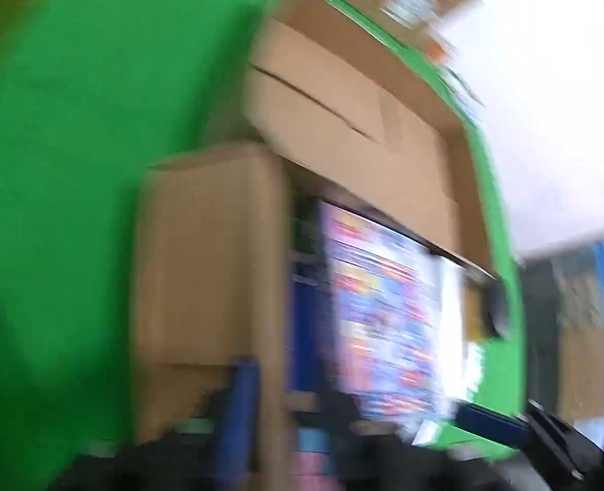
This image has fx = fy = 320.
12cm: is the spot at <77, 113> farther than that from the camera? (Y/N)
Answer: Y.
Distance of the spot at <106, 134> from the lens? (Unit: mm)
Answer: 217mm.
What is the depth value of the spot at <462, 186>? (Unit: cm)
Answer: 48.4cm.
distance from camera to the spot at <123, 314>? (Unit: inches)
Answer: 7.5in.
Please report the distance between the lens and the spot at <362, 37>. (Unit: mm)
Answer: 384mm.
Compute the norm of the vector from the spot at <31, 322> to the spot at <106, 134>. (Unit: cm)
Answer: 15.9cm.
